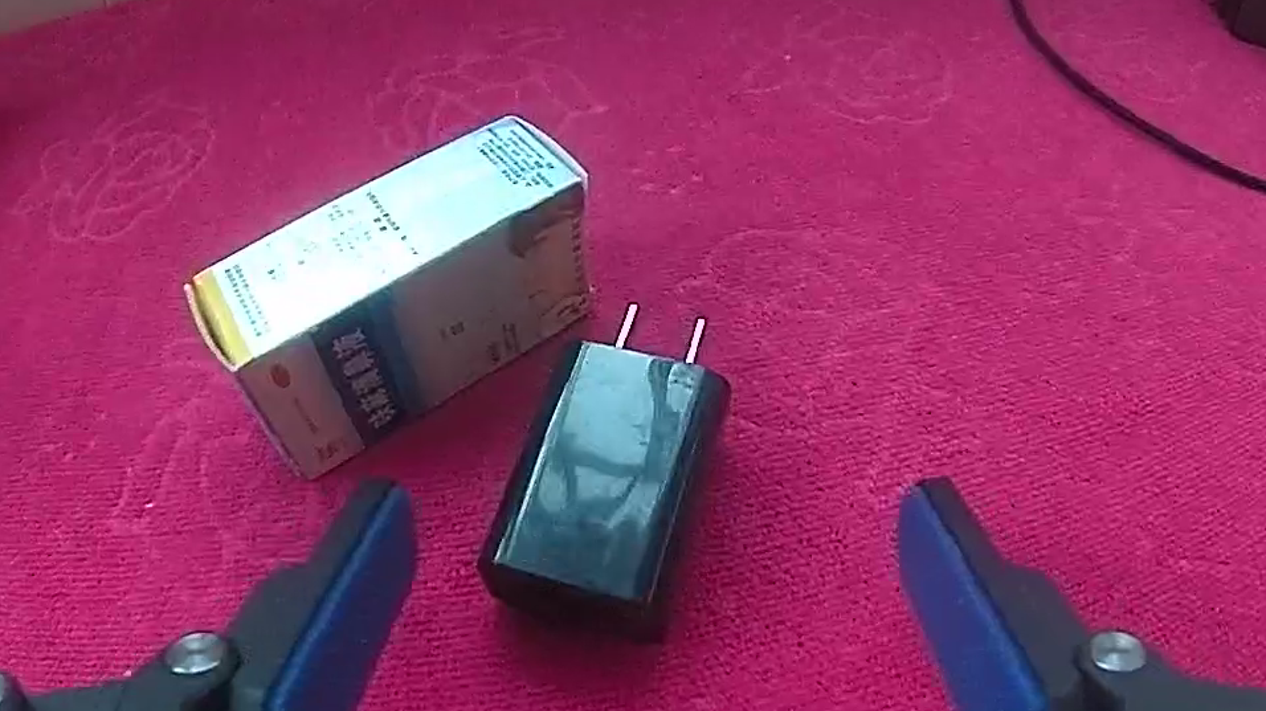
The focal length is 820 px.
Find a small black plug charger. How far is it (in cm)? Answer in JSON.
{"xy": [596, 511], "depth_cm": 11.6}
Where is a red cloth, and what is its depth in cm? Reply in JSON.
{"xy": [58, 434], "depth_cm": 14.1}
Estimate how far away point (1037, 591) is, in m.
0.084
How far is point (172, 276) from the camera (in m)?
0.173
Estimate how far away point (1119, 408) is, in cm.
15.1
